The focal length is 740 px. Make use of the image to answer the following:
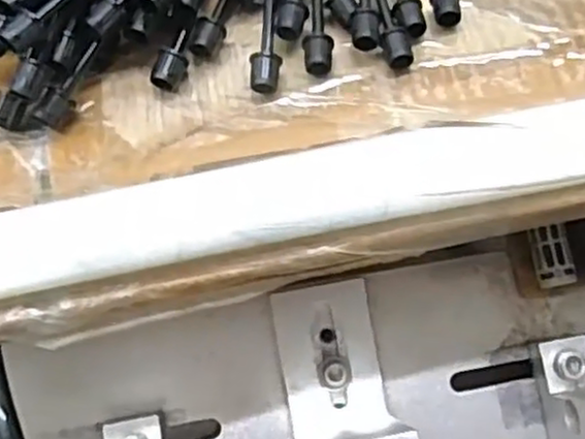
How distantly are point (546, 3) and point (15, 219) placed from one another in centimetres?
19.3

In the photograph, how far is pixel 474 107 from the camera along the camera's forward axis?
0.795ft

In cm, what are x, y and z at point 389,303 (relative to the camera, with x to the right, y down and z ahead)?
(4.0, 3.3, 30.1)

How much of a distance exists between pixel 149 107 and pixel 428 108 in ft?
0.31

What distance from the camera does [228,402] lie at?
0.29 m

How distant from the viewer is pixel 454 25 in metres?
0.26

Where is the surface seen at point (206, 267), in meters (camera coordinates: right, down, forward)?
(-0.025, 0.014, 0.226)

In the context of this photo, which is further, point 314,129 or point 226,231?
point 314,129

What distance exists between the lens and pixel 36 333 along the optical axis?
23.1 centimetres

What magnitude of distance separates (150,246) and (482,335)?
14.9 centimetres

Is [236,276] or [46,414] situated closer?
[236,276]

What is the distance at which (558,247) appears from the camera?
0.938ft

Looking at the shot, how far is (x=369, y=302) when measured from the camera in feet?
0.98

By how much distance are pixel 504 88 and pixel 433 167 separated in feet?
0.15

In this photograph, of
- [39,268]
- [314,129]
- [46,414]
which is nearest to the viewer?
[39,268]

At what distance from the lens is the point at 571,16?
256 mm

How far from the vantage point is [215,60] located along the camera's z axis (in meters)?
0.26

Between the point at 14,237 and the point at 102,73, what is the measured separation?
0.07m

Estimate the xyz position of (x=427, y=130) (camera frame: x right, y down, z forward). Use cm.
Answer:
(4.3, -2.8, 22.9)

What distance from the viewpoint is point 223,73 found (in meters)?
0.26

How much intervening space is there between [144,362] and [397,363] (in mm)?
98

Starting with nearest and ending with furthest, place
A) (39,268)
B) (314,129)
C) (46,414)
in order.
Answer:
(39,268) < (314,129) < (46,414)

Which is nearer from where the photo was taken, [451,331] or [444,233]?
[444,233]
